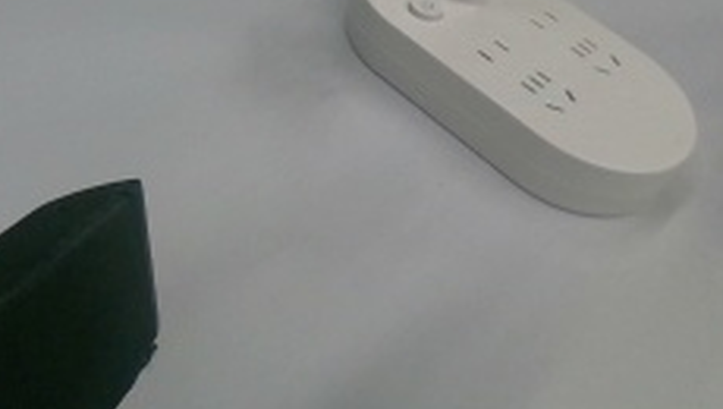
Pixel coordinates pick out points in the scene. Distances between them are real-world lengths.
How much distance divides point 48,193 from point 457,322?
0.15 metres

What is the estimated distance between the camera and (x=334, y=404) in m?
0.22

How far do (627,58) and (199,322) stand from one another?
226 millimetres

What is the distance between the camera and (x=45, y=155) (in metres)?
0.26

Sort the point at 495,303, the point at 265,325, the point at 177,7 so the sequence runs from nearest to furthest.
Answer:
the point at 265,325 → the point at 495,303 → the point at 177,7

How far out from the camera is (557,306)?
25.6cm

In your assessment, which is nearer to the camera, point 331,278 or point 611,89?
point 331,278

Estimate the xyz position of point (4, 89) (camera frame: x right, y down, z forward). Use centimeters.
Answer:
(-13.6, -4.4, 27.1)

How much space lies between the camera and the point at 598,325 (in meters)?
0.26

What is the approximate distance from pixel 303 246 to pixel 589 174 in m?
0.12

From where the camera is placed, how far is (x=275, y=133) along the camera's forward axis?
0.28 m

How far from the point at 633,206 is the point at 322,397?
0.16 metres

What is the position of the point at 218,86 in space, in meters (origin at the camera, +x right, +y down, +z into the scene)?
(-0.060, -0.050, 0.293)

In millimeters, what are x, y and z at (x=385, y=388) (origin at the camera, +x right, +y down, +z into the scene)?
(8, 59, 225)

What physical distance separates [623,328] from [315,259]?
0.393ft

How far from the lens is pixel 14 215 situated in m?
0.24

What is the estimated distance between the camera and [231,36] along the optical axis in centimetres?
31.4

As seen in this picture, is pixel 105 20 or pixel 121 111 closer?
pixel 121 111

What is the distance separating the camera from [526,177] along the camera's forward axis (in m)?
0.28

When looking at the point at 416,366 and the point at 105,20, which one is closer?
the point at 416,366

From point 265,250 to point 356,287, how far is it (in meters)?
0.04

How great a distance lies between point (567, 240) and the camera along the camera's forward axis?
0.28 m

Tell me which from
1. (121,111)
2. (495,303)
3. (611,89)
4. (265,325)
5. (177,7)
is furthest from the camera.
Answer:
(177,7)
